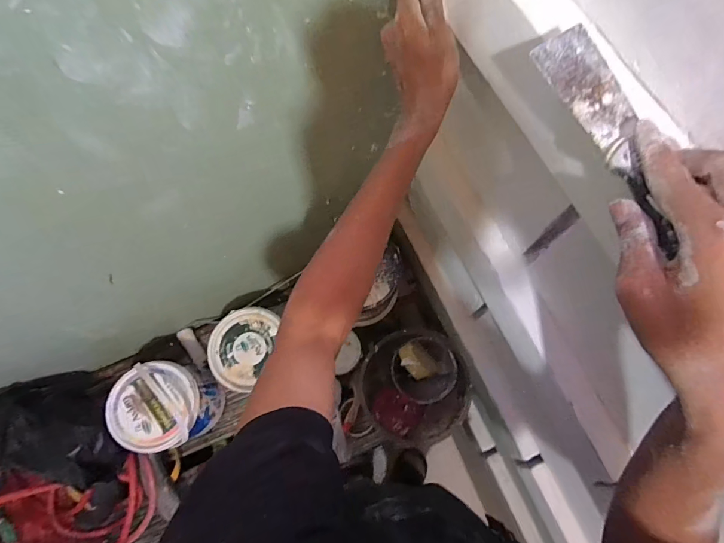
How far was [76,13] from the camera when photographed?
347 mm

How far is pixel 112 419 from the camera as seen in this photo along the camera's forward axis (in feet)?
2.651

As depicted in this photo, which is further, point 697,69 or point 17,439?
point 17,439

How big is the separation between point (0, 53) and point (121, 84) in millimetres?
90

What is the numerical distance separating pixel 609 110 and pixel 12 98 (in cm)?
52.2

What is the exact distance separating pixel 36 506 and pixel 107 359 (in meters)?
0.370

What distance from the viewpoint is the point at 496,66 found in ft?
1.216

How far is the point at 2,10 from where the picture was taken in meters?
0.329

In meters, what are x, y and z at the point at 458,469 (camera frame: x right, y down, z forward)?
(0.355, 0.726, 1.370)

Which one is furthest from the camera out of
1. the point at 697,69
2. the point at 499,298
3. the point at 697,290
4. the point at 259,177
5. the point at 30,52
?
the point at 259,177

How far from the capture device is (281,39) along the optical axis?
0.443m

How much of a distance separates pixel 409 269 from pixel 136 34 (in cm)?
81.1

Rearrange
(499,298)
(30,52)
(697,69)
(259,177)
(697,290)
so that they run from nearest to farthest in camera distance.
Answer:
(697,290) → (697,69) → (30,52) → (499,298) → (259,177)

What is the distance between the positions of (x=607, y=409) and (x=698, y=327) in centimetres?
31.6

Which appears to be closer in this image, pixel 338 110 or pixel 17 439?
pixel 338 110

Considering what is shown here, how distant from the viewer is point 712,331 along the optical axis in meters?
0.198

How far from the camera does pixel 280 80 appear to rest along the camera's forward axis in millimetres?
487

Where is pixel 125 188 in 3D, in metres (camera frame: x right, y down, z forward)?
(-0.321, -0.111, 0.547)

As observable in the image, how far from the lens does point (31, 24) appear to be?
13.51 inches

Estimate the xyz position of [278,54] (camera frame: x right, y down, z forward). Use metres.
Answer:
(-0.093, -0.246, 0.456)

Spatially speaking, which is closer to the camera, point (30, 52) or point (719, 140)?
point (719, 140)

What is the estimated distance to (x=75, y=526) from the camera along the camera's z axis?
0.912 meters

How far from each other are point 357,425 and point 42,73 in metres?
0.842
